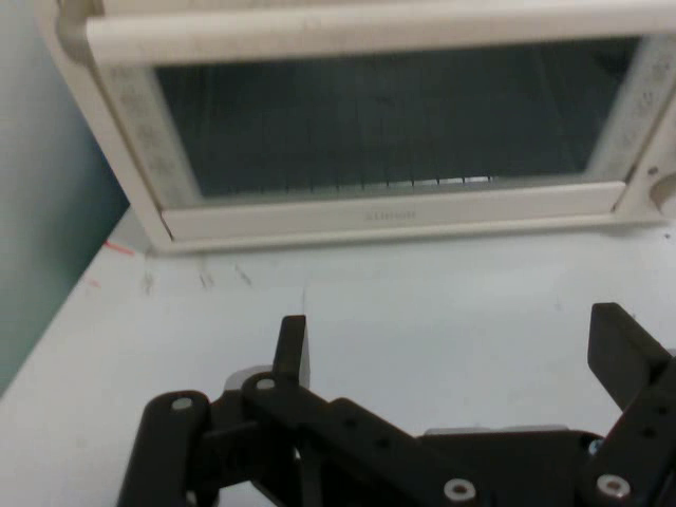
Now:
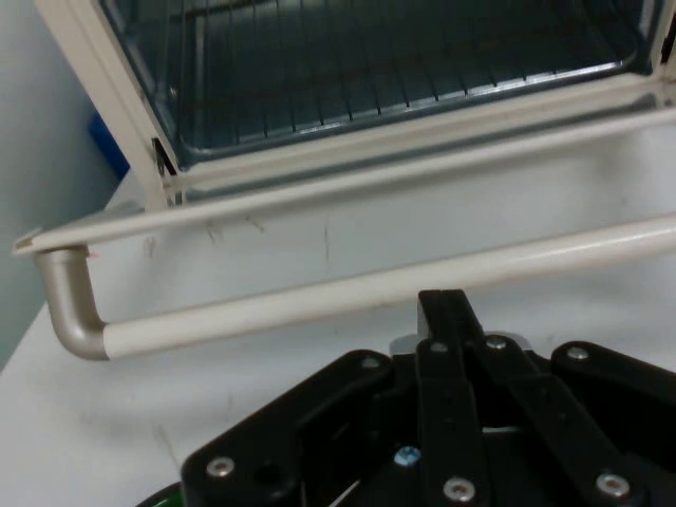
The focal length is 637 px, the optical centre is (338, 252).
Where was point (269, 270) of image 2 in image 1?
[251, 322]
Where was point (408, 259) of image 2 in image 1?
[371, 329]
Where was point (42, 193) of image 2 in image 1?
[48, 200]
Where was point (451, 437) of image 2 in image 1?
on the gripper
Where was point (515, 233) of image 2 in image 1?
[465, 319]
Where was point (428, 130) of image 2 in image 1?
[403, 215]
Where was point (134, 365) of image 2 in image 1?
[126, 396]
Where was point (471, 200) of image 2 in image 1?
[433, 279]
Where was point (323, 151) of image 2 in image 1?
[310, 221]
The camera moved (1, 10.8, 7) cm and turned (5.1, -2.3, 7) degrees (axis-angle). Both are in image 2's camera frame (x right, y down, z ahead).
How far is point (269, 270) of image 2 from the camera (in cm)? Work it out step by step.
Same point in image 1: (251, 322)
Lens distortion: small
Corrected for the turn = (251, 322) rotated by (-5.1, 2.3, -7) degrees = (289, 388)
Parallax in y = 388 - 270 = 118 px
Pixels from centre = 388 - 252 = 136 px
Depth = (focal length * move down - pixels from centre * move ahead) / parallax = (637 * 10.8 - 136 * 7) / 118 = (6879.6 - 952) / 118 = 5927.6 / 118 = 50.2 cm
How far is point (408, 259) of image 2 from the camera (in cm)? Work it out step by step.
Same point in image 1: (371, 329)
Lens distortion: small
Corrected for the turn = (371, 329) rotated by (-5.1, 2.3, -7) degrees = (410, 381)
Parallax in y = 381 - 259 = 122 px
Pixels from centre = 381 - 252 = 129 px
Depth = (focal length * move down - pixels from centre * move ahead) / parallax = (637 * 10.8 - 129 * 7) / 122 = (6879.6 - 903) / 122 = 5976.6 / 122 = 49.0 cm
